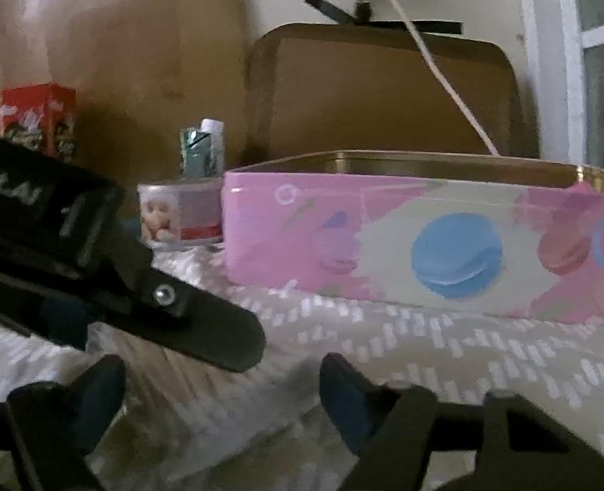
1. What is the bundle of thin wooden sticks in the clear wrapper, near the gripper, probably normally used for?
Picking teeth or food
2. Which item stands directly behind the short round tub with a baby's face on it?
A small bottle with a white cap
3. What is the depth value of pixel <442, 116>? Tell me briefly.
The camera is separated from pixel <442, 116> by 21.4 inches.
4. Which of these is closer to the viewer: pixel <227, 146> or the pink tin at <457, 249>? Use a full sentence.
Of pixel <227, 146> and the pink tin at <457, 249>, nearest the camera position is the pink tin at <457, 249>.
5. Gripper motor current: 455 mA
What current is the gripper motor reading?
455 mA
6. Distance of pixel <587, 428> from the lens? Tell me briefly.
The camera sees pixel <587, 428> at a depth of 5.1 inches.
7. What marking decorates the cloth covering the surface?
It has rows of short, pale dashes.
